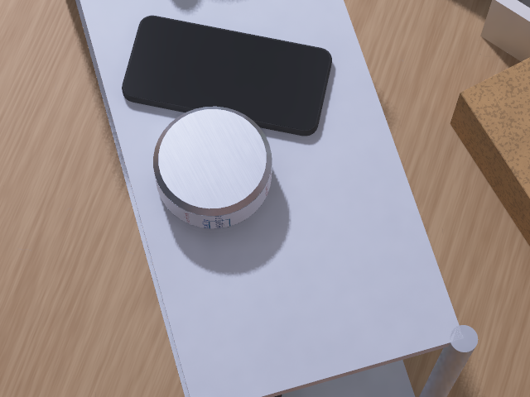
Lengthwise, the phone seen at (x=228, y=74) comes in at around 5.9 in.
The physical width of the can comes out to 3.3 in.
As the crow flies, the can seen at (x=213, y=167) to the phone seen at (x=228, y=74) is 3.6 in.
